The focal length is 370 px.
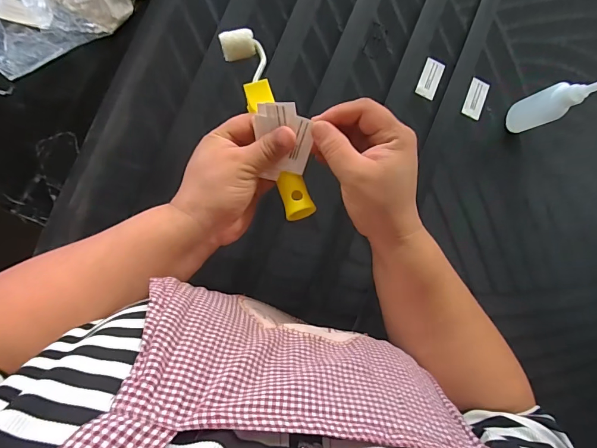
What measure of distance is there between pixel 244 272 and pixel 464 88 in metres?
0.373

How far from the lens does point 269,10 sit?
1.532ft

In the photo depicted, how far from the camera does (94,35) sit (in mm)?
430

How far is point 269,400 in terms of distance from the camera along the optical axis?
8.32 inches

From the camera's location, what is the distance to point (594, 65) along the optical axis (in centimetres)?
53.9

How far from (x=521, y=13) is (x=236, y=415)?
0.605 metres

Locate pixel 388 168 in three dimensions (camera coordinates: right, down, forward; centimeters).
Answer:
(7.0, -4.3, 28.6)

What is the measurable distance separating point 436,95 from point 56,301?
47.2 centimetres

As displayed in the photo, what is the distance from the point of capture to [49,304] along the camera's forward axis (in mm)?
274

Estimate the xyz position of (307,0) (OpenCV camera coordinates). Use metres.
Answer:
(0.012, -0.279, 0.472)

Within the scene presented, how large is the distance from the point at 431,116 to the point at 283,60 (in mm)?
202

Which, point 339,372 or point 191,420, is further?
point 339,372

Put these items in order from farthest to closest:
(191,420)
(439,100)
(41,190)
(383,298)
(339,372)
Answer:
1. (439,100)
2. (41,190)
3. (383,298)
4. (339,372)
5. (191,420)

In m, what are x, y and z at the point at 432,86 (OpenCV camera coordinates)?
(0.176, -0.180, 0.488)

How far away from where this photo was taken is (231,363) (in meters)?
0.230

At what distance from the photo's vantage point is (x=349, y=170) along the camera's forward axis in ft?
0.954

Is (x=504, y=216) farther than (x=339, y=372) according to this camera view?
Yes

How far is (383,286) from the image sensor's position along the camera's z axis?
34.3cm

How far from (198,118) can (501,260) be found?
0.434 meters

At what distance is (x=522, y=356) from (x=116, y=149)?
1.929 feet

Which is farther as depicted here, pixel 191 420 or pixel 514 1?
pixel 514 1

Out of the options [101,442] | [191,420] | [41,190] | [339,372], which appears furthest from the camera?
[41,190]

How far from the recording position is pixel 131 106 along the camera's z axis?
0.443 meters
